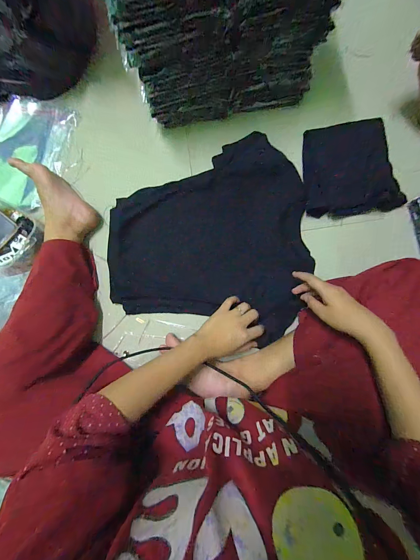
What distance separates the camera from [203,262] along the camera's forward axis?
57.0cm

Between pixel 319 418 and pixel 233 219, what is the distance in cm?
40.9

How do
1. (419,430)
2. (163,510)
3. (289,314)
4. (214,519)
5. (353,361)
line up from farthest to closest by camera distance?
(289,314), (353,361), (419,430), (163,510), (214,519)

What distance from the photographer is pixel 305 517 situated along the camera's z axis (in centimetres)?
19.7

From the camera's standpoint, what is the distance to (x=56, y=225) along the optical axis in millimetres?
514

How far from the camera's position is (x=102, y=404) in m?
0.307

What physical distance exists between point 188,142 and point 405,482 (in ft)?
2.173

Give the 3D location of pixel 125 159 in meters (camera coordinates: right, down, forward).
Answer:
(-0.223, -0.318, 0.647)

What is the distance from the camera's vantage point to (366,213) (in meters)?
0.506

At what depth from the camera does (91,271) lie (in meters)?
0.550

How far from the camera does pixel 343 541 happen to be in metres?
0.178

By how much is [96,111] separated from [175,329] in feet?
1.865

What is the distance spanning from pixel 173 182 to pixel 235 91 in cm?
22.5

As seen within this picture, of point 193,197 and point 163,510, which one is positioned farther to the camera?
point 193,197

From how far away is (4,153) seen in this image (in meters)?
0.606

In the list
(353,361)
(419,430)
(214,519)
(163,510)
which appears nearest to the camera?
(214,519)

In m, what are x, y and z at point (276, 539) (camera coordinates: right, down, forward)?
(0.052, 0.201, 0.190)

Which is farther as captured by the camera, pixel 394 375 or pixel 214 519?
pixel 394 375

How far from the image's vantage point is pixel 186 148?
22.00 inches

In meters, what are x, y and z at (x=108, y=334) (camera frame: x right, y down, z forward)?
(-0.221, 0.120, 0.536)

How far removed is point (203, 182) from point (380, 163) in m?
0.377

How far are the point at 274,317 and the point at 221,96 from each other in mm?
479

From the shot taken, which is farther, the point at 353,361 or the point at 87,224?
the point at 87,224
